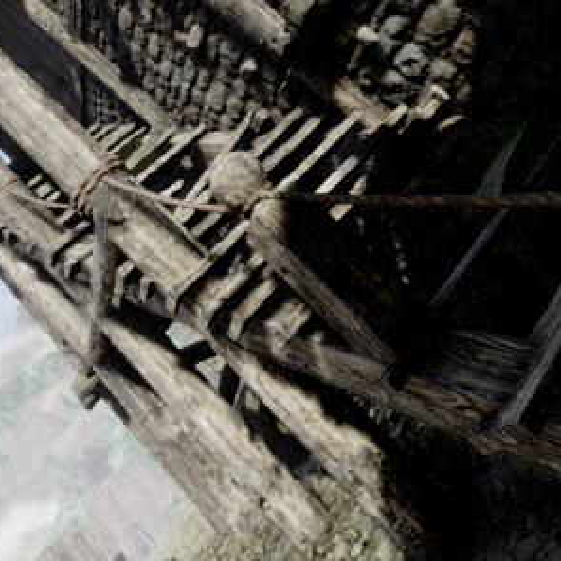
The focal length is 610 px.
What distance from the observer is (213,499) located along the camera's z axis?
8.39m

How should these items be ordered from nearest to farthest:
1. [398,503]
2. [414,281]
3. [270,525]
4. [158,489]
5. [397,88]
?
[398,503] < [397,88] < [414,281] < [270,525] < [158,489]

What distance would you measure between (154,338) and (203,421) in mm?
925

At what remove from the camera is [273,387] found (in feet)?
13.7

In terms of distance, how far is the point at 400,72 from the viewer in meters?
4.47

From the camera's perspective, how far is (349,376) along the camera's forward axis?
3.27 metres

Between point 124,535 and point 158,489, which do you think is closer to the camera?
point 124,535

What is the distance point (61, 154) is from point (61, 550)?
106ft

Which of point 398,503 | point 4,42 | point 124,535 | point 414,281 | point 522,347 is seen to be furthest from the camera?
point 124,535

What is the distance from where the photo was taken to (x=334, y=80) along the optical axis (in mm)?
4882

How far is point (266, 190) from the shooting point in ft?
9.43

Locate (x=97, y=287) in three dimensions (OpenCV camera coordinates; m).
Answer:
(-1.65, 0.04, 5.46)

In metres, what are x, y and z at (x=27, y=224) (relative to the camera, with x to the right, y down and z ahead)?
(-2.71, -0.61, 6.31)

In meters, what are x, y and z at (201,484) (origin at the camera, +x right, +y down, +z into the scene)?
(-1.04, 2.49, 8.39)

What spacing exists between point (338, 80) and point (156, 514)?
57.7 meters

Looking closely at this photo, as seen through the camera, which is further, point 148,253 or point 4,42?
point 4,42

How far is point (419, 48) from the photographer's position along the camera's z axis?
4200mm

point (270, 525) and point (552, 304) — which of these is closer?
point (552, 304)

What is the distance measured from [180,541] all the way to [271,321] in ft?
29.2

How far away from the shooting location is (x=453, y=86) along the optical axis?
168 inches

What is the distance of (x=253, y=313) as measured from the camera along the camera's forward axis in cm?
352

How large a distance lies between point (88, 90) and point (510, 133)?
20.6 ft

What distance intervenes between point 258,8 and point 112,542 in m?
55.9
